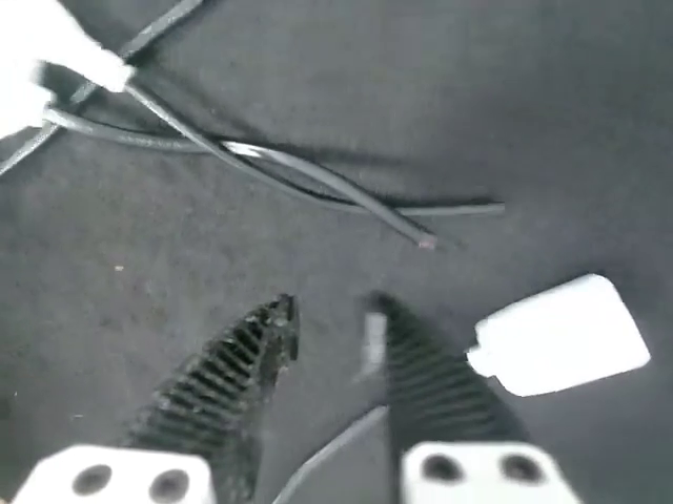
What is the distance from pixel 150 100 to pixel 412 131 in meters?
0.084

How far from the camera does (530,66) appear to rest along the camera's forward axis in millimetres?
144

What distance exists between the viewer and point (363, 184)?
0.164m

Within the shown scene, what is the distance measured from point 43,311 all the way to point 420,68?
6.83 inches

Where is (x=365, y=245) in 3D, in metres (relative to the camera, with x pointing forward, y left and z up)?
(0.175, -0.013, 0.000)

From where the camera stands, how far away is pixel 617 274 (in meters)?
0.175

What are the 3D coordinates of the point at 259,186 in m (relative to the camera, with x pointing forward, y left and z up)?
(0.166, 0.025, 0.021)

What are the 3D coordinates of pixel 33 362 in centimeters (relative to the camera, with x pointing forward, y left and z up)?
(21.1, 13.0, -5.2)

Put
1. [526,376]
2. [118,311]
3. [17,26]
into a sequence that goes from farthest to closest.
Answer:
[118,311] → [526,376] → [17,26]

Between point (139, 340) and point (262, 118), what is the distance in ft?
0.362

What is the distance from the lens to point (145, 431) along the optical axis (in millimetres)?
84

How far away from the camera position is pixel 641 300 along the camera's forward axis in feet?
0.588

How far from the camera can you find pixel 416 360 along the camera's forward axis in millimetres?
104

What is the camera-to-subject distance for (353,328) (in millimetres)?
193

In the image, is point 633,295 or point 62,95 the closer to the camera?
point 62,95

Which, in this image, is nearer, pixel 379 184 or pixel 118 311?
pixel 379 184

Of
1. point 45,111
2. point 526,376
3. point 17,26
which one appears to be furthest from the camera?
point 526,376

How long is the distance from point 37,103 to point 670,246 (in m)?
0.217

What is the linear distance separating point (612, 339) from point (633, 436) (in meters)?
0.085

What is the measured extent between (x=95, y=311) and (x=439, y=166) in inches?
5.78

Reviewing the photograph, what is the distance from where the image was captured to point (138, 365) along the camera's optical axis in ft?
0.683

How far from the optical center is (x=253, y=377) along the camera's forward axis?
0.100m
